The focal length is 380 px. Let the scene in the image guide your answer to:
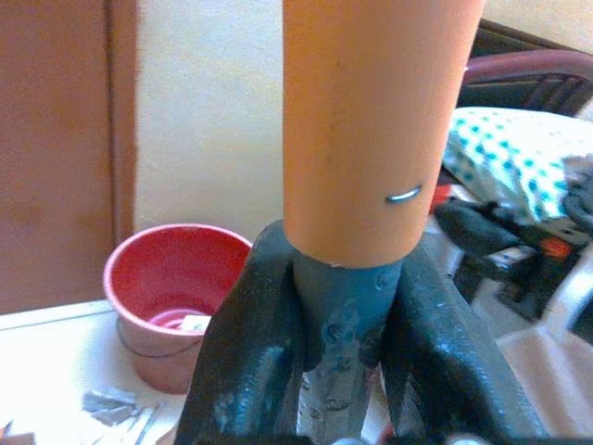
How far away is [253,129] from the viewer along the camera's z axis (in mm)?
732

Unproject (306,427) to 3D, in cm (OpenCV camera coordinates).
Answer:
(0.2, 5.1, 9.2)

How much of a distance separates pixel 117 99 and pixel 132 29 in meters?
0.112

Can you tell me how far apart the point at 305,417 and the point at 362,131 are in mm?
70

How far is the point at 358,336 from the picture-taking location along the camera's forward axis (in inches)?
2.76

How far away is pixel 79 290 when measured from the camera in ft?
2.755

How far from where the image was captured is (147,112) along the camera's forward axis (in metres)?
0.627

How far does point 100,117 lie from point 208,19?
0.760 feet

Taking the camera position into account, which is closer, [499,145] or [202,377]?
[202,377]

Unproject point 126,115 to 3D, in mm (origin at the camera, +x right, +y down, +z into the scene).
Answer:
(-283, -174, 615)

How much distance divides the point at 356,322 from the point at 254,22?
2.032ft

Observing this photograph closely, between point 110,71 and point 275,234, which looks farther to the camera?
point 110,71

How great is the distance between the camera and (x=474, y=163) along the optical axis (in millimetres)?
651

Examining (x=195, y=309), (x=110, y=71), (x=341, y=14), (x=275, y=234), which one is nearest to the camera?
(x=341, y=14)

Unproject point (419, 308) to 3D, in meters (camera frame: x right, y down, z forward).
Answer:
(0.020, 0.015, 0.064)

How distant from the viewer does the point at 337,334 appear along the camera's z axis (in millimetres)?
70

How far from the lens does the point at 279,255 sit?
0.072m

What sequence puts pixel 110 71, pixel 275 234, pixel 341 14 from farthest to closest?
pixel 110 71 > pixel 275 234 > pixel 341 14

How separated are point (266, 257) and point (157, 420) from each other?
797 millimetres

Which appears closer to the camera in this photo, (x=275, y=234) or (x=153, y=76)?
(x=275, y=234)

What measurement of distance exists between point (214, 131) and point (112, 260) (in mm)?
288

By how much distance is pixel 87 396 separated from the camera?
0.720m

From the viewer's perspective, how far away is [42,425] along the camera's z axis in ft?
2.171
